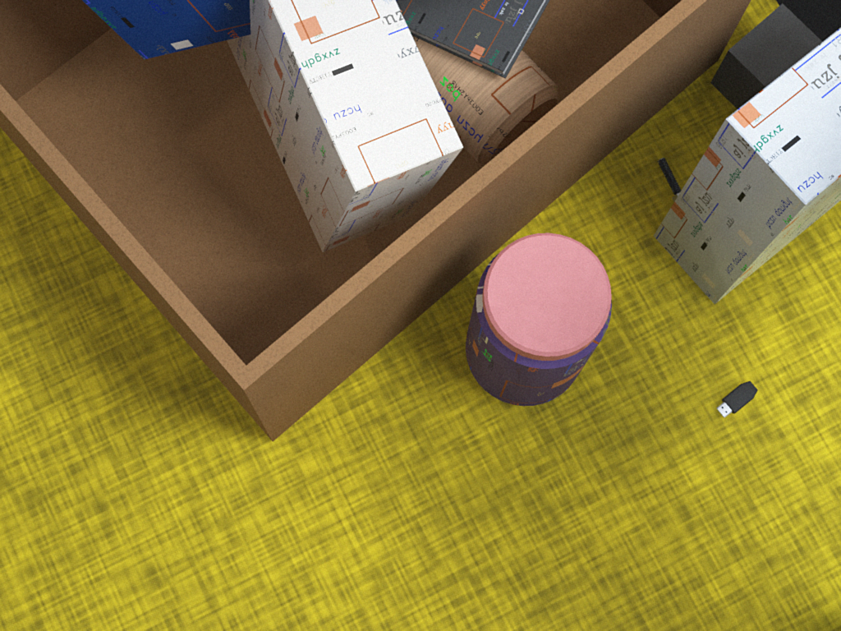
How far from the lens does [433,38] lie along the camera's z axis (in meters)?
0.827

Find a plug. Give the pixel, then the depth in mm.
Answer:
(737, 398), 858 mm

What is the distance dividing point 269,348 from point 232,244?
20.3cm

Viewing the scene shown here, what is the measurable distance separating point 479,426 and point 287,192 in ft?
0.659

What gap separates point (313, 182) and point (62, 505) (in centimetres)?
26.3

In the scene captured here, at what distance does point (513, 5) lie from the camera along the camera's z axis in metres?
0.822

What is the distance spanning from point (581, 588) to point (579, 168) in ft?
0.878

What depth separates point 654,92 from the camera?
84.9 cm

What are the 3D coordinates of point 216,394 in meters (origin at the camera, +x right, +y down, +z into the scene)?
(-0.131, 0.051, 0.858)

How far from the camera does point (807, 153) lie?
691mm

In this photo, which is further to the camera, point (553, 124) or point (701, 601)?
point (701, 601)

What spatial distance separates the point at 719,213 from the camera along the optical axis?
2.556 feet

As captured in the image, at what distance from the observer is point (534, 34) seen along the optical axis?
92.1 cm

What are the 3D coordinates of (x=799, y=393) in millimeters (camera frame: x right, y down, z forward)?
(245, 51, 865)

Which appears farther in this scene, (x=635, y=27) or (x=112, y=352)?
(x=635, y=27)

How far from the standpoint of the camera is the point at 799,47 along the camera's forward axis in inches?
34.27

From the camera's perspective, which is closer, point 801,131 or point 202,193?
point 801,131

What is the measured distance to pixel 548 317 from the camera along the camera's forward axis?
730 mm

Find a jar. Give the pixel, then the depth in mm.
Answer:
(537, 318), 730 mm
